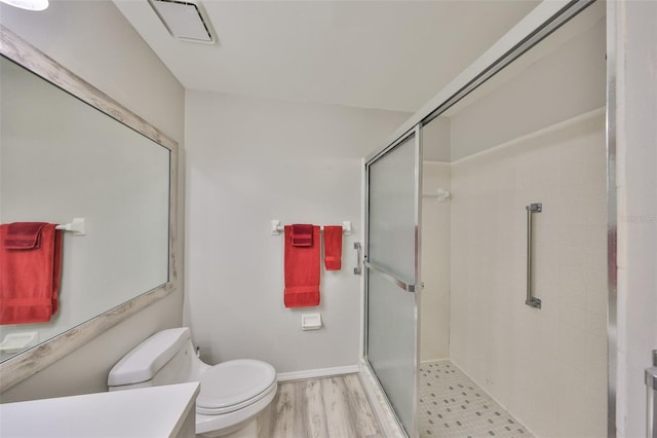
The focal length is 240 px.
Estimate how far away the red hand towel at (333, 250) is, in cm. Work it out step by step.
Edge pixels: (333, 225), (333, 271)
Real span ~ 37.1 cm
Span in the image = 271 - 225 = 46 px
Depth = focal length * real span / span in the image = 240 * 37.1 / 46 = 193.6 cm
